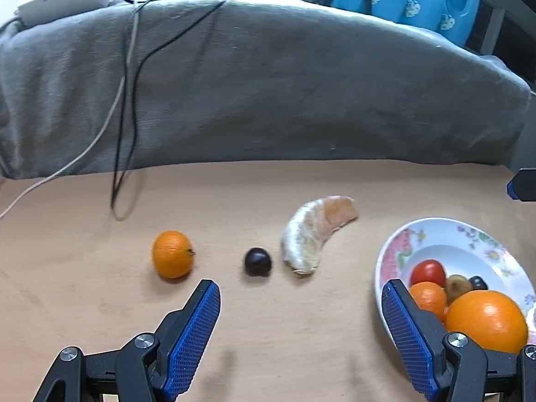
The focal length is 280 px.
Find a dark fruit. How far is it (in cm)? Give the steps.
Position in the image: (256, 262)
Edges: (258, 247), (258, 276)
Size in pixels = 276 - 247 = 29 px
Actual size ≈ 2.3 cm
Depth = focal length · actual size / size in pixels = 280 · 2.3 / 29 = 22.2 cm
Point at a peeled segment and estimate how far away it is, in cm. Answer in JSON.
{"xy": [318, 218], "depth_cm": 26.0}
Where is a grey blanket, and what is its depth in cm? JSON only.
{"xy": [274, 77], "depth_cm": 27.1}
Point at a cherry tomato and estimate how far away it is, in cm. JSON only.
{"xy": [430, 270], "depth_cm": 21.9}
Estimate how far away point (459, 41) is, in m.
0.509
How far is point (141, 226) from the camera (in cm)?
23.6
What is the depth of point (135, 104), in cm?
24.8
